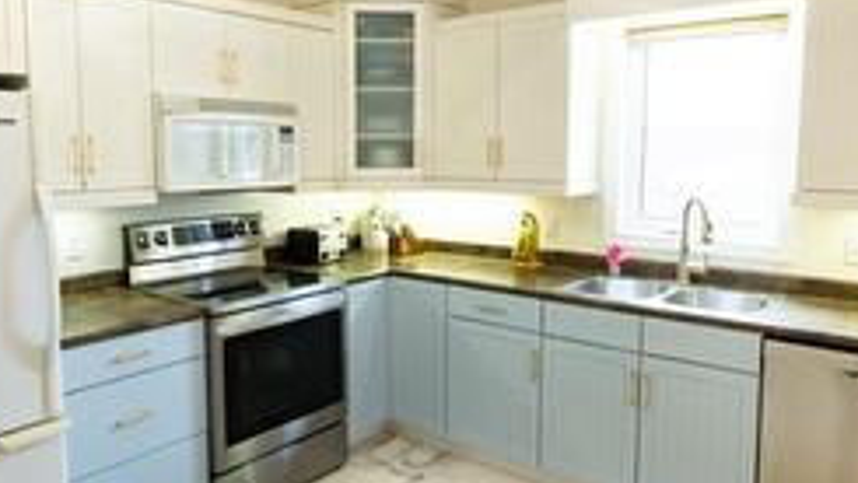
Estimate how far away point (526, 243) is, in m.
3.625
